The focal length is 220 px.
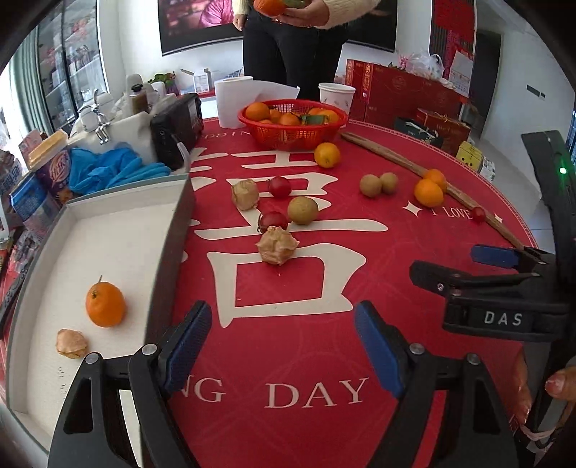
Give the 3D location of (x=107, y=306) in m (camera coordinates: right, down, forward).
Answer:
(-0.126, 0.044, 0.118)

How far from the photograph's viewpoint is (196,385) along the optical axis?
114mm

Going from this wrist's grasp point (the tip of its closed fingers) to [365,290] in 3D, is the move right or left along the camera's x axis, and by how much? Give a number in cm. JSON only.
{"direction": "right", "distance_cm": 6.3}

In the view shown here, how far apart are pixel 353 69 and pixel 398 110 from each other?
15.57 inches

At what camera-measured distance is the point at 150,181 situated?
195mm

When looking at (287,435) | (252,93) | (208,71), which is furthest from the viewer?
(208,71)

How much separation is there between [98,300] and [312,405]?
161 millimetres

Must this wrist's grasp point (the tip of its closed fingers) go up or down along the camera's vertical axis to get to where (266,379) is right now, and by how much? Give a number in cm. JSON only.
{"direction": "down", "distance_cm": 4.8}

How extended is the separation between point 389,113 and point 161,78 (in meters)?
1.720

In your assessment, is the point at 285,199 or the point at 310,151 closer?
the point at 285,199

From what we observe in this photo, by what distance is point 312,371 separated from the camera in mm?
122

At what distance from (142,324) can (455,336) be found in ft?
0.806

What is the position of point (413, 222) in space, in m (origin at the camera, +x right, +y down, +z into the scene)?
(0.140, -0.025, 0.207)

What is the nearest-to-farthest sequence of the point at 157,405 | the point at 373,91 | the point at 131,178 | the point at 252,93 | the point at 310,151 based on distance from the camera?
the point at 157,405
the point at 131,178
the point at 310,151
the point at 252,93
the point at 373,91

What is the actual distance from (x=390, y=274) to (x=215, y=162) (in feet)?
0.850

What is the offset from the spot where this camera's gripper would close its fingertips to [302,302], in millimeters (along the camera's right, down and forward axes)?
(15, 6, 24)

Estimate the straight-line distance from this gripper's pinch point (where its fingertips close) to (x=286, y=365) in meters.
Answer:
0.041

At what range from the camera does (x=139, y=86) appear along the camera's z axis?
0.183m

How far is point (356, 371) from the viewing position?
0.395 ft

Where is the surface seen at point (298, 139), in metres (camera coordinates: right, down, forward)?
(0.021, -0.141, 0.269)

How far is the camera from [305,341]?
13.5 cm

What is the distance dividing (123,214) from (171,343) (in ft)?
0.718

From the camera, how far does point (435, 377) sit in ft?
0.166

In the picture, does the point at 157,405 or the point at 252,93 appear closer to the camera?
the point at 157,405

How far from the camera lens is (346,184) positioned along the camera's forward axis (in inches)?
9.73

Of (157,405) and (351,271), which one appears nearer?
(157,405)

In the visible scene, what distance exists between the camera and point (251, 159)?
0.939 feet
